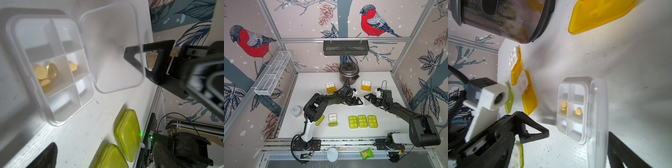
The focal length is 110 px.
In terms of depth, which comes first from the camera: the spot at pixel (109, 106) or the spot at pixel (71, 150)?
The spot at pixel (71, 150)
In terms of depth, which comes first from the camera: the spot at pixel (204, 30) or the spot at pixel (39, 157)?
The spot at pixel (39, 157)
In terms of depth, which comes first from the camera: the spot at pixel (180, 14) or the spot at pixel (138, 113)?
The spot at pixel (138, 113)
Tell me the distance from the viewpoint to the spot at pixel (187, 21). Use inches.
16.1 in
how far between the spot at pixel (109, 106) and the spot at pixel (138, 113)
Use inches.
6.0 in
